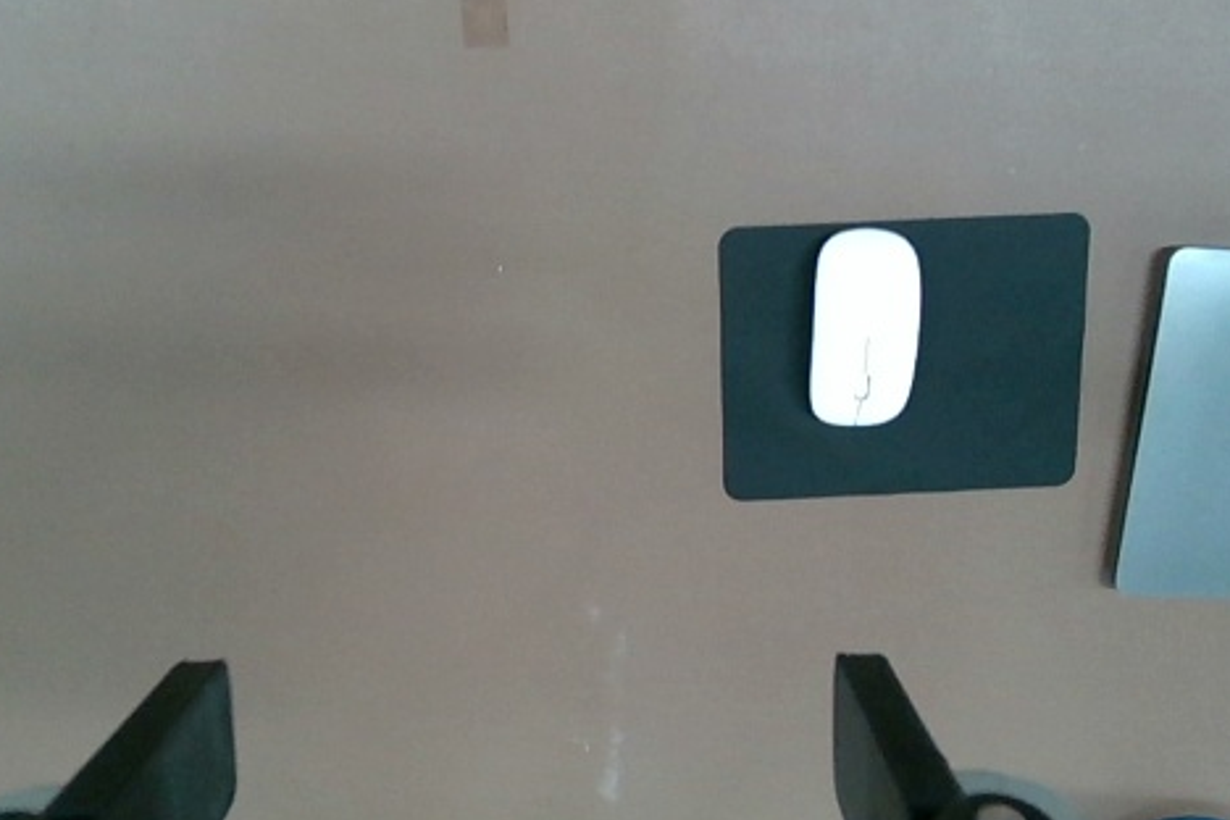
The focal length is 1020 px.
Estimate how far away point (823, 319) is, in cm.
56.7
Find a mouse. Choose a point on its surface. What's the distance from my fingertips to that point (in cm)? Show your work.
Where the fingertips would meet: at (538, 675), depth ≈ 16.4 cm
Mouse: at (865, 329), depth ≈ 56.9 cm
Ahead = object depth - fingertip depth = 56.9 - 16.4 = 40.5 cm
Right of the fingertips ≈ 15.7 cm
Down from the fingertips ≈ -4.0 cm
Total distance = √(ahead² + right² + down²) = √(40.5² + 15.7² + (-4.0)²) = 43.6 cm
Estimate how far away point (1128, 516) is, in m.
0.60
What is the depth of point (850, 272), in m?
0.56
